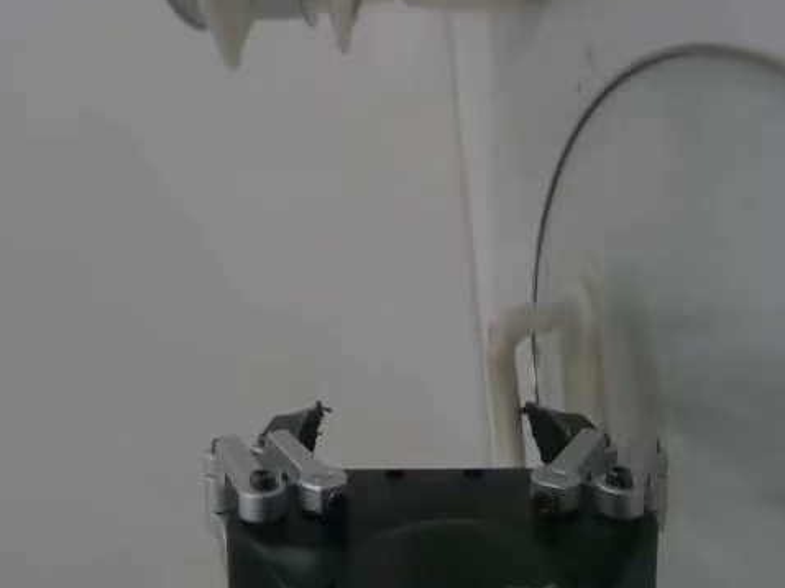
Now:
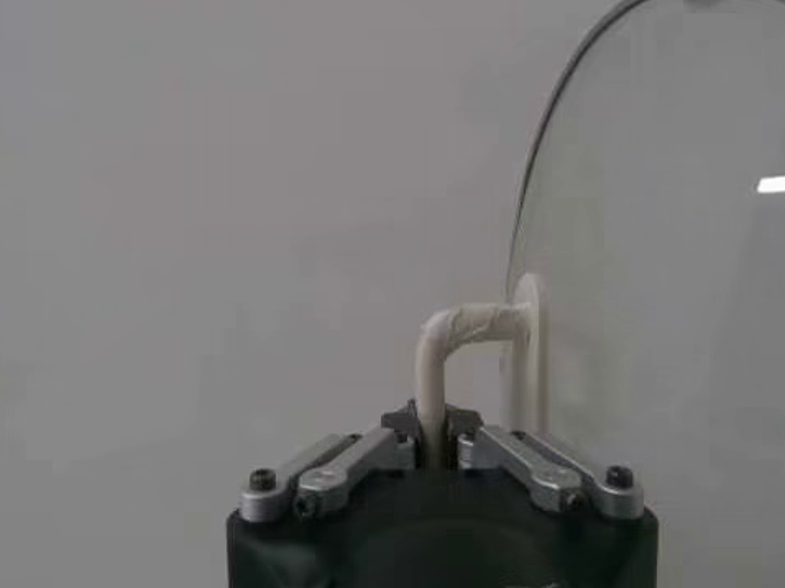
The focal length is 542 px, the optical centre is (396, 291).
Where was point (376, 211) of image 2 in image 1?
[32, 238]
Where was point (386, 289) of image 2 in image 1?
[42, 317]
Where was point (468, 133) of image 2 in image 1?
[127, 163]
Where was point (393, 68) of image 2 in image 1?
[50, 102]
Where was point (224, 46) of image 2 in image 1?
out of view
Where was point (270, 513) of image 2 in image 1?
on the gripper
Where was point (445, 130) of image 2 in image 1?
[104, 160]
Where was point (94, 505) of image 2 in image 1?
out of view
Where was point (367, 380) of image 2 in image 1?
[19, 415]
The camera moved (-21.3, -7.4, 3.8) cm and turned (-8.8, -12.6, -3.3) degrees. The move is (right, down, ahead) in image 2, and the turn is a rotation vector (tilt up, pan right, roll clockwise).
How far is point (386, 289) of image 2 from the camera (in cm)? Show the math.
In image 1: (42, 317)
Lens distortion: small
With the camera's turn undone = (42, 317) rotated by (8.8, 12.6, 3.3) degrees = (193, 220)
Disparity in x = 193 − 386 = -193 px
Pixels from centre = 193 − 396 = -203 px
Depth = (focal length × move right − pixels from centre × move ahead) ÷ disparity = (542 × (-21.3) − (-203) × 3.8) ÷ (-193) = (-11544.6 − (-771.4)) ÷ (-193) = -10773.2 ÷ (-193) = 55.8 cm
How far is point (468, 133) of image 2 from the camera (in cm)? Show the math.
In image 1: (127, 163)
Lens distortion: small
With the camera's turn undone = (127, 163) rotated by (8.8, 12.6, 3.3) degrees = (263, 73)
Disparity in x = 263 − 468 = -205 px
Pixels from centre = 263 − 396 = -133 px
Depth = (focal length × move right − pixels from centre × move ahead) ÷ disparity = (542 × (-21.3) − (-133) × 3.8) ÷ (-205) = (-11544.6 − (-505.4)) ÷ (-205) = -11039.2 ÷ (-205) = 53.8 cm
